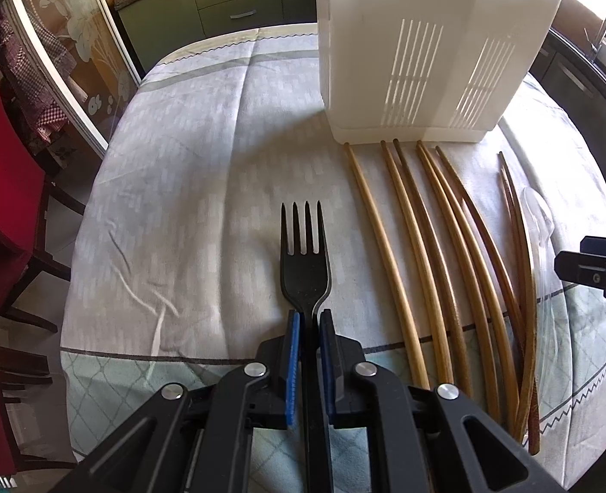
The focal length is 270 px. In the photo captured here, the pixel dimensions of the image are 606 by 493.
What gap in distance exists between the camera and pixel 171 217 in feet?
0.516

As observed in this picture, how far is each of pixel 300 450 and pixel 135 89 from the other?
5.137 ft

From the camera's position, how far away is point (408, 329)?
11.9cm

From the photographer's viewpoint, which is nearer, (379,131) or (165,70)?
(379,131)

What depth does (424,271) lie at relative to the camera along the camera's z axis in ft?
0.429

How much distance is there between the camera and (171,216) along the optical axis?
0.157 metres

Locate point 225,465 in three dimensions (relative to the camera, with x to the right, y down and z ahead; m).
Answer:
(-0.017, 0.047, 0.041)

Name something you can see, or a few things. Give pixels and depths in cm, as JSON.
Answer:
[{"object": "cloth", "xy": [190, 195], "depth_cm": 16.2}, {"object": "sticks", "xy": [395, 275], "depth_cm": 13.0}, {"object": "white bin", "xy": [421, 54], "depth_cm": 10.0}, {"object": "black fork", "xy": [310, 254], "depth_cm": 13.7}]

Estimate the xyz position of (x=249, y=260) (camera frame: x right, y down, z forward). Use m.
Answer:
(-0.029, 0.008, 0.143)

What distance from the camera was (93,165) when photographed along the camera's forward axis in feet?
3.608

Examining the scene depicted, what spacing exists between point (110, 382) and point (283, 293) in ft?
0.409

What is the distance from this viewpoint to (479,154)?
16.7cm

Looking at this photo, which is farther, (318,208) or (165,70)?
(165,70)

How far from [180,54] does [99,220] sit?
10.44 inches

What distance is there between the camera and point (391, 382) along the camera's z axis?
0.221 ft

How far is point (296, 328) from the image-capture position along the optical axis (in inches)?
4.11

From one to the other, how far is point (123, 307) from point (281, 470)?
0.429 feet
